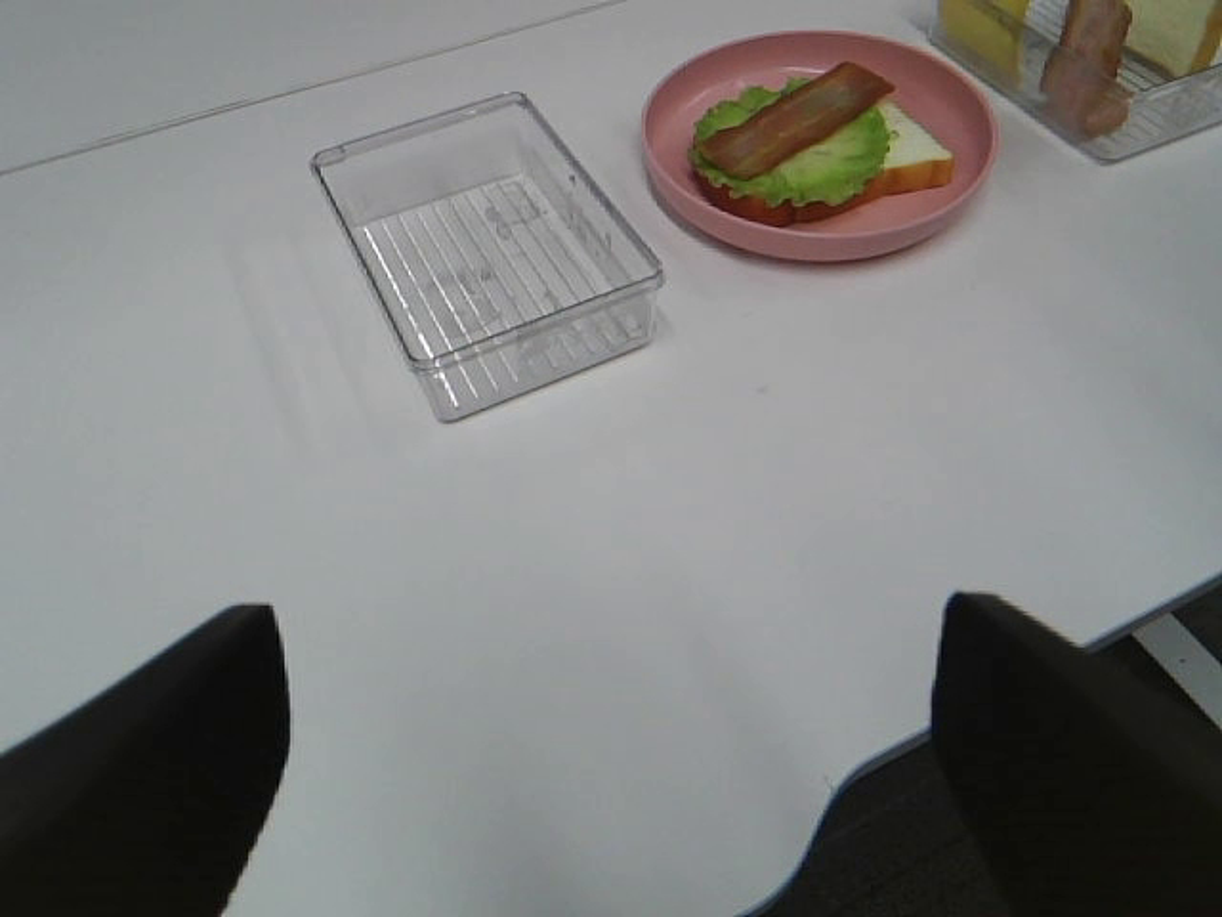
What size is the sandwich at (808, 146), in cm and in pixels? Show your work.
Actual span: about 14.0 cm
Edge pixels: (695, 179), (912, 117)
Span in the image = sqrt((912 - 695)^2 + (179 - 117)^2) = 226 px
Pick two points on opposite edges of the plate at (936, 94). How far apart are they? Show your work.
Actual span: about 20.4 cm
Edge pixels: (644, 146), (997, 146)
Span in the image = 997 - 644 = 353 px
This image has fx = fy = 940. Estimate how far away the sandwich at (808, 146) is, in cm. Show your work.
Depth = focal length * actual span / span in the image = 940 * 14.0 / 226 = 58.2 cm
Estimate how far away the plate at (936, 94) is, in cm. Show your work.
Depth = focal length * actual span / span in the image = 940 * 20.4 / 353 = 54.3 cm
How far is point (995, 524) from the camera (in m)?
0.416
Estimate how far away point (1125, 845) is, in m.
0.082
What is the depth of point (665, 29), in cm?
70.3
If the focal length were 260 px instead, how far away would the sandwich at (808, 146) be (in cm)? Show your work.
Depth = focal length * actual span / span in the image = 260 * 14.0 / 226 = 16.1 cm
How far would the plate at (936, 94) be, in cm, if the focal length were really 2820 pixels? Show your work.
Depth = focal length * actual span / span in the image = 2820 * 20.4 / 353 = 163.0 cm
